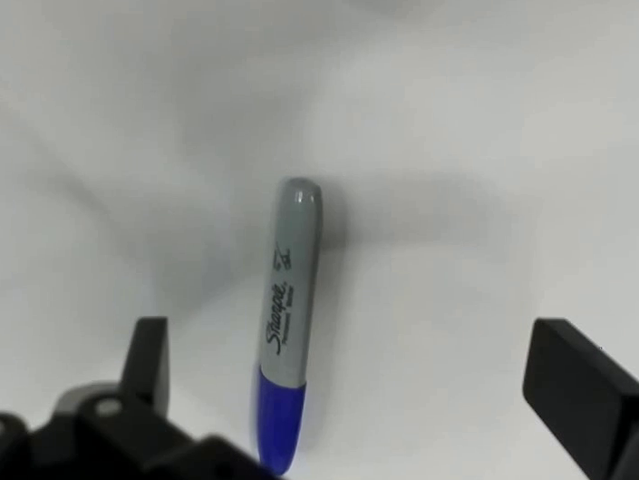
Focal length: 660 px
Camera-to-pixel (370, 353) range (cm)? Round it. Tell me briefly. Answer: The camera sees pixel (370, 353) at a depth of 31 centimetres.
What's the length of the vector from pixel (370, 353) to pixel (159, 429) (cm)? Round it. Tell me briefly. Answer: Between pixel (370, 353) and pixel (159, 429), the distance is 21 centimetres.
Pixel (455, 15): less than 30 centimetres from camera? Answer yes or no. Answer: Yes.
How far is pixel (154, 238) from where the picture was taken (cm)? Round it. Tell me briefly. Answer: Pixel (154, 238) sits 26 centimetres from the camera.
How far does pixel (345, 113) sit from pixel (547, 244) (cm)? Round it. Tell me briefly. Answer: The vector from pixel (547, 244) to pixel (345, 113) has a length of 10 centimetres.
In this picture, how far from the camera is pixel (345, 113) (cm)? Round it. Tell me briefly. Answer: The distance from the camera to pixel (345, 113) is 25 centimetres.
